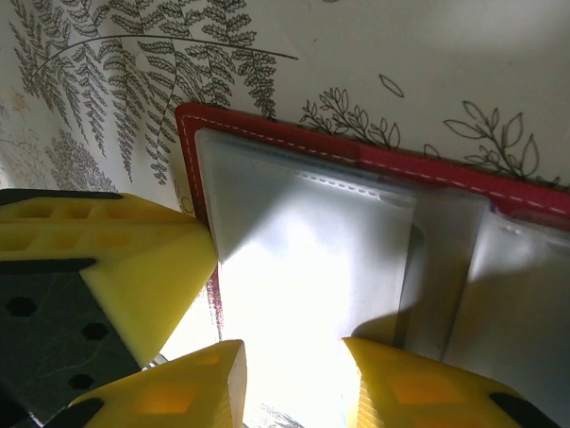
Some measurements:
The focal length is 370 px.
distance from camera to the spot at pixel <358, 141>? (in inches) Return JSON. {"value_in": 3.0}
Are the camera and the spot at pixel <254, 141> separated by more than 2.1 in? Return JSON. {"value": true}
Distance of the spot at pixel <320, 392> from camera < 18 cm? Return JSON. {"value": true}
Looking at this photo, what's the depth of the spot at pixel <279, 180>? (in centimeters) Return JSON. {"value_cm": 8.6}
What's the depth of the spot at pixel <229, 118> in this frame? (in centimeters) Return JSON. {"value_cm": 9.5}
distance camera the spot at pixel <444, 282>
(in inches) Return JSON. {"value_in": 2.9}
